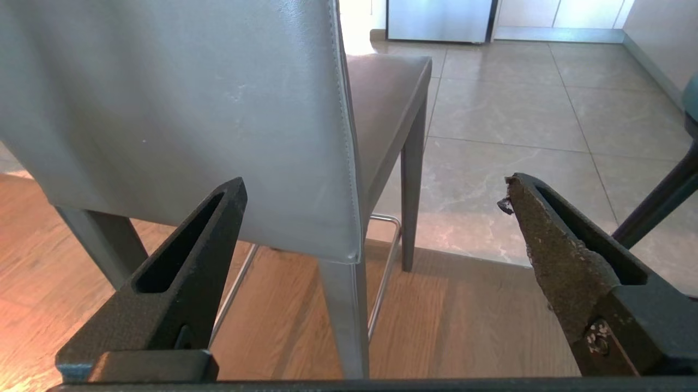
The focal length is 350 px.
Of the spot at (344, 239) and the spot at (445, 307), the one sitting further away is the spot at (445, 307).
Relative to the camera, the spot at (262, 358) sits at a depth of 78.1 cm.
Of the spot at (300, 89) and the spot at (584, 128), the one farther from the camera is the spot at (584, 128).
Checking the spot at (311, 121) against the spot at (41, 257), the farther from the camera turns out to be the spot at (41, 257).
